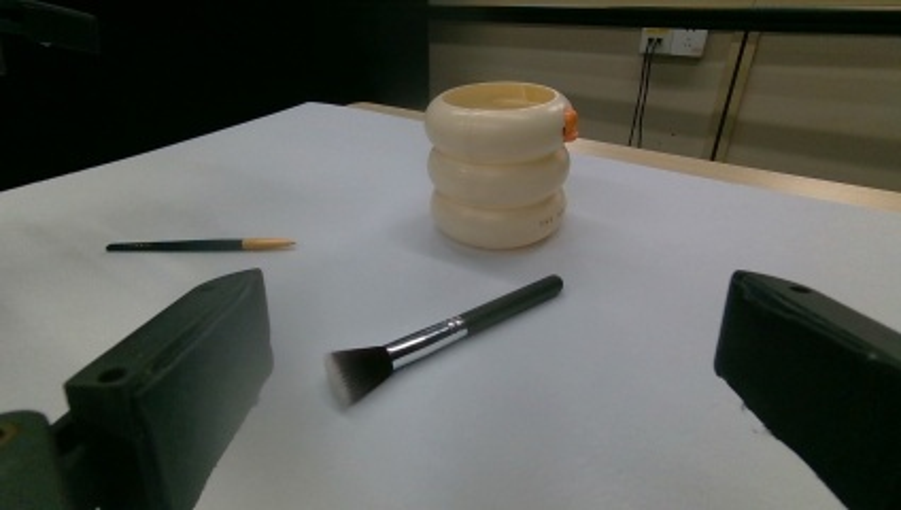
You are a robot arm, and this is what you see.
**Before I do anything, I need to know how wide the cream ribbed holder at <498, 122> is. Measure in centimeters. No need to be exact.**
10

